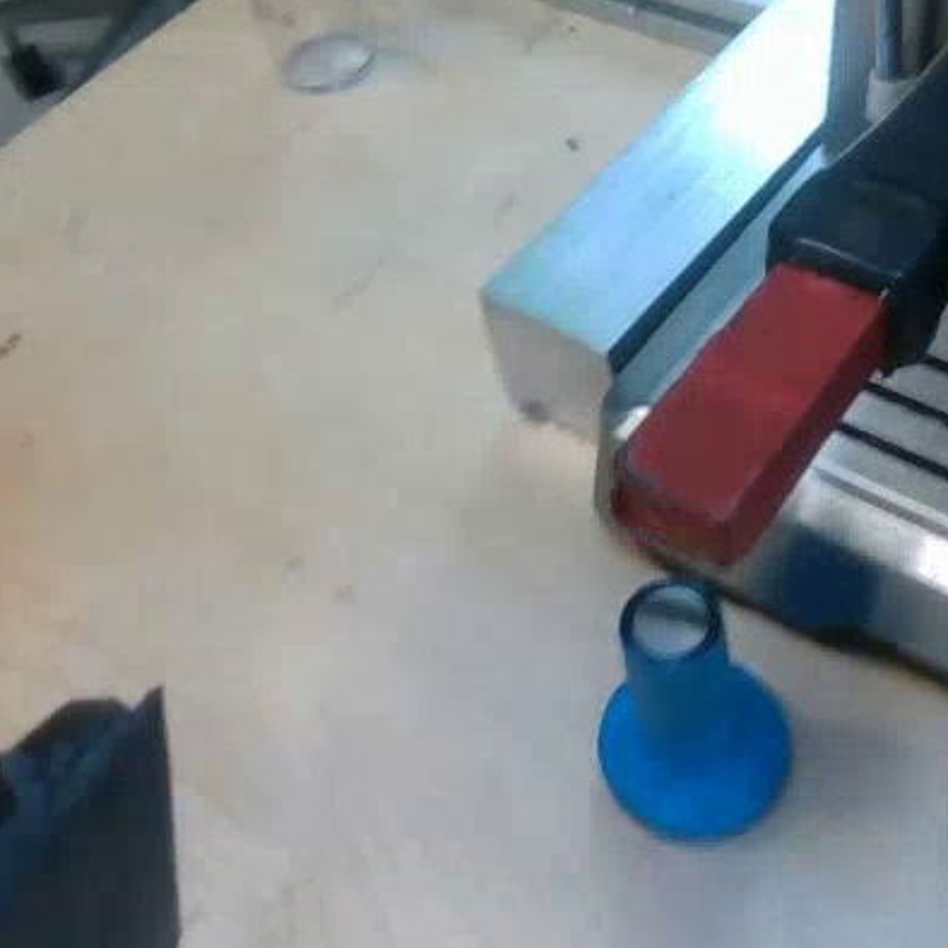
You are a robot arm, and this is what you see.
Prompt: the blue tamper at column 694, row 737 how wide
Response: About 4.7cm.

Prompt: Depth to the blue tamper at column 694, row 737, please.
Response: About 35.4cm.

